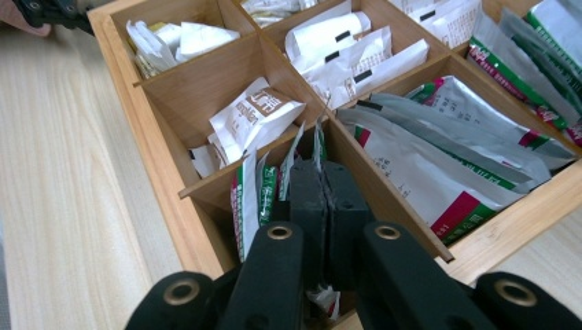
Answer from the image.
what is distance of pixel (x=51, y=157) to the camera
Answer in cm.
22.4
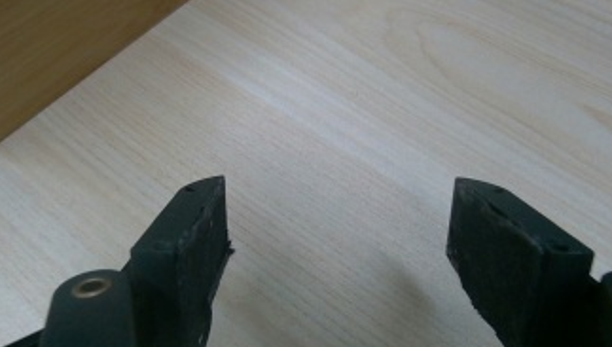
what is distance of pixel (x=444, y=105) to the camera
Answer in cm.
14.9
